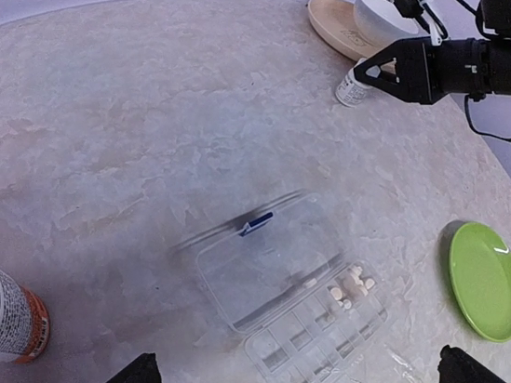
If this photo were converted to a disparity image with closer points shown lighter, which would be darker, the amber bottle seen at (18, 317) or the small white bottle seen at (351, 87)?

the small white bottle

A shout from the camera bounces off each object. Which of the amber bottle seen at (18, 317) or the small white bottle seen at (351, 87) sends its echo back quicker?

the amber bottle

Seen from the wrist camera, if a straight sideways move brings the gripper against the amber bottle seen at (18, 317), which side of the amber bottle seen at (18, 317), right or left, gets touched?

right

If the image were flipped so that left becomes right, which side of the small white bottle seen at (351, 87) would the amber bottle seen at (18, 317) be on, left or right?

right

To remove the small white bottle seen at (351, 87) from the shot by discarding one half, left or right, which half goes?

right

